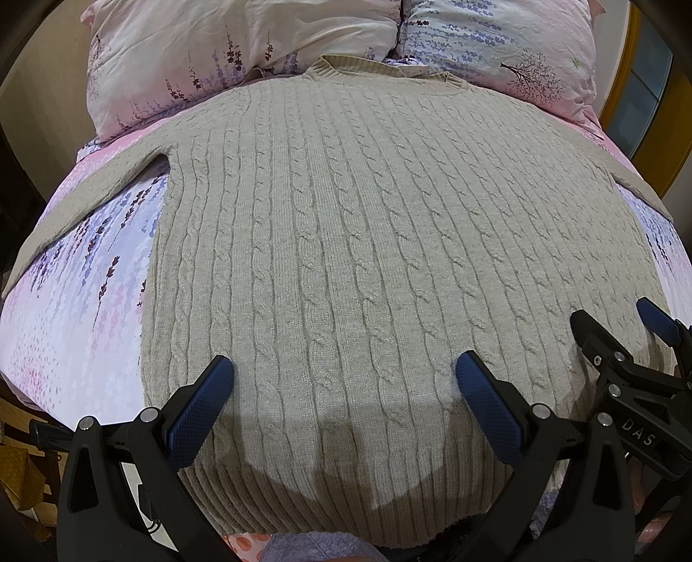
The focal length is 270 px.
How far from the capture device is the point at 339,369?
109 mm

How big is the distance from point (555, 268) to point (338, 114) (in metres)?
0.22

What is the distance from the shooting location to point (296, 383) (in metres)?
0.11

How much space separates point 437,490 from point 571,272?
15.4 cm

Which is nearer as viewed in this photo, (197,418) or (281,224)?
(197,418)

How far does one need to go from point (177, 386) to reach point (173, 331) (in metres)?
0.03

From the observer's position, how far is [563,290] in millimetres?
124

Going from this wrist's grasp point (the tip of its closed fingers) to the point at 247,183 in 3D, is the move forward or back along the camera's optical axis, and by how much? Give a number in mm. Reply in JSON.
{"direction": "forward", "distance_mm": 36}

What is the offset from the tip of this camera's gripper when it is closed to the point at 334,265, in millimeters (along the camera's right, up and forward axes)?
(-5, 43, 3)

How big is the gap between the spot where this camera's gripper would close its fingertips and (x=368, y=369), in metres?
0.02

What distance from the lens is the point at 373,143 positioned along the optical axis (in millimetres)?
189

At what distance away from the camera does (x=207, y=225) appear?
149mm

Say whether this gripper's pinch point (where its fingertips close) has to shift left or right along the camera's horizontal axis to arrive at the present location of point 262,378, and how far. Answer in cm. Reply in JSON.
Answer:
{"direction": "left", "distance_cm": 3.6}

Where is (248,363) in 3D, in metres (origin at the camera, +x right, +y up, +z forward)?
(-0.043, -0.036, 0.110)

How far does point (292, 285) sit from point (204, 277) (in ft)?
0.17

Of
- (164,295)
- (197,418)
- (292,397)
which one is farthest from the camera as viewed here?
(164,295)

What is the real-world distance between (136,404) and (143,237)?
0.405 feet

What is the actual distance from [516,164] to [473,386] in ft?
0.68

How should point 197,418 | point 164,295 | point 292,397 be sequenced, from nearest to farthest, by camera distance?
point 197,418 → point 292,397 → point 164,295

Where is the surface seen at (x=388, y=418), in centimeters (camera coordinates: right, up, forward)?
(1.8, -5.6, 9.8)

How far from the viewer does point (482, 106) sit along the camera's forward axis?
0.837 feet

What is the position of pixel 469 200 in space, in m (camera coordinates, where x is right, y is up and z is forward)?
(0.083, 0.054, 0.158)

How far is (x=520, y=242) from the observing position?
14.1cm

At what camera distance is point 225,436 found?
0.09 meters

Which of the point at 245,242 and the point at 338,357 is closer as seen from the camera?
the point at 338,357

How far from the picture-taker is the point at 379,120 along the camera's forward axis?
21.6 centimetres

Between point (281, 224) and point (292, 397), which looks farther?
point (281, 224)
